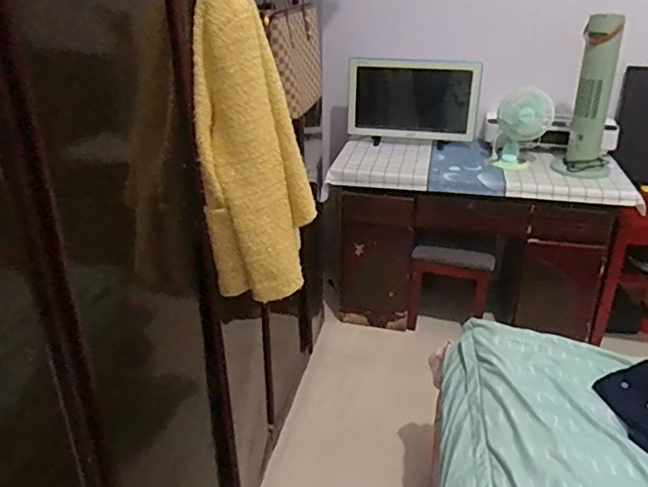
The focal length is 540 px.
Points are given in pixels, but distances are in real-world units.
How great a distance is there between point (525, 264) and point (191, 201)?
1541mm

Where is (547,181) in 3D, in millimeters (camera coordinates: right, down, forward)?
(848, -243, 2028)

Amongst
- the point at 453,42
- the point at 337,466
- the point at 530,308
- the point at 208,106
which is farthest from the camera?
the point at 453,42

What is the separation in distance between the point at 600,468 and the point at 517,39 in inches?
76.68

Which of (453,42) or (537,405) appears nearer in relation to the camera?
(537,405)

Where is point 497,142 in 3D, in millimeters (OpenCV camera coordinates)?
(725, -429, 2226)

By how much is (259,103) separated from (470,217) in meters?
1.352

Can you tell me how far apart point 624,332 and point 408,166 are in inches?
45.97

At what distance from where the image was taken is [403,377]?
2.186 meters

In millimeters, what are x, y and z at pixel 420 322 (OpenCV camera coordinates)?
(427, 340, 2419)

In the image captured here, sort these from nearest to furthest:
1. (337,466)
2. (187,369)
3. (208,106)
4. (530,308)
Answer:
(208,106), (187,369), (337,466), (530,308)

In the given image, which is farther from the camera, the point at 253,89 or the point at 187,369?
the point at 187,369

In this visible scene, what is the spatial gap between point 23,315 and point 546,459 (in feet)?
3.468

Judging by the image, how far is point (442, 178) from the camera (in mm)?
2110

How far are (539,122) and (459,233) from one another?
20.97 inches

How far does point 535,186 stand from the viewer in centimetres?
201.7

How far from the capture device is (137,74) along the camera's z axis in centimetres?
92.3

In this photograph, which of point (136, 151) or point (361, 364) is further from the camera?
point (361, 364)

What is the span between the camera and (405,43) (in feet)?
8.019

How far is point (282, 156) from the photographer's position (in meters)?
1.083

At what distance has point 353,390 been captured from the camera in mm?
2156

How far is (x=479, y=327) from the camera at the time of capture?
1.578m

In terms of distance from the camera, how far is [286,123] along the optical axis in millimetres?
1073
